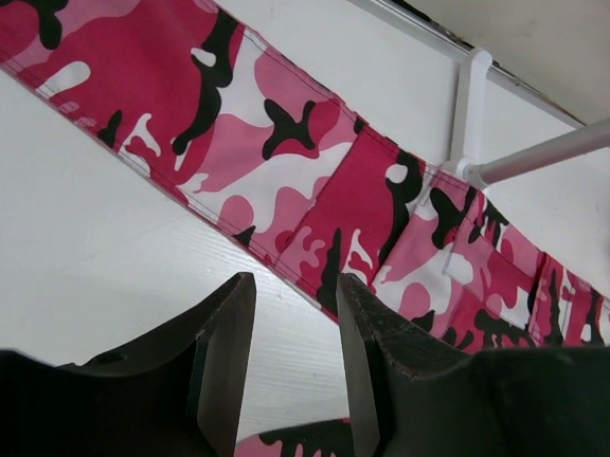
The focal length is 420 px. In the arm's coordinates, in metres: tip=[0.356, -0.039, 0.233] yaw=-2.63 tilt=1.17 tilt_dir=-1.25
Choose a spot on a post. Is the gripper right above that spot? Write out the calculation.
Post: pixel (561, 149)
Going straight down, the gripper lands at: (195, 313)
Offset right in the picture: about 0.293 m
Offset up in the picture: about 0.143 m
Picture right, in the arm's axes = (cos(yaw), sin(yaw)) = (cos(-2.63), sin(-2.63)) = (-0.872, -0.490)
Picture up, in the arm's axes = (-sin(yaw), cos(yaw)) = (0.490, -0.872)
Move = offset right * picture right + offset up * picture up = 0.293 * (-0.872, -0.490) + 0.143 * (0.490, -0.872) = (-0.185, -0.268) m
Target = tip + move = (0.356, -0.039) + (-0.185, -0.268) = (0.171, -0.307) m
Distance to move = sqrt((-0.185)^2 + (-0.268)^2) = 0.326 m
Lined up (within 0.02 m)? 0.326 >= 0.02, so no
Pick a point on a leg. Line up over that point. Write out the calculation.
Leg: pixel (287, 154)
Going straight down, the gripper lands at: (195, 313)
Offset right in the picture: about 0.079 m
Offset up in the picture: about 0.155 m
Picture right, in the arm's axes = (cos(yaw), sin(yaw)) = (cos(-2.63), sin(-2.63)) = (-0.872, -0.490)
Picture up, in the arm's axes = (-sin(yaw), cos(yaw)) = (0.490, -0.872)
Move = offset right * picture right + offset up * picture up = 0.079 * (-0.872, -0.490) + 0.155 * (0.490, -0.872) = (0.007, -0.174) m
Target = tip + move = (0.356, -0.039) + (0.007, -0.174) = (0.363, -0.213) m
Distance to move = sqrt(0.007^2 + (-0.174)^2) = 0.174 m
Lined up already (within 0.02 m)? 0.174 >= 0.02, so no
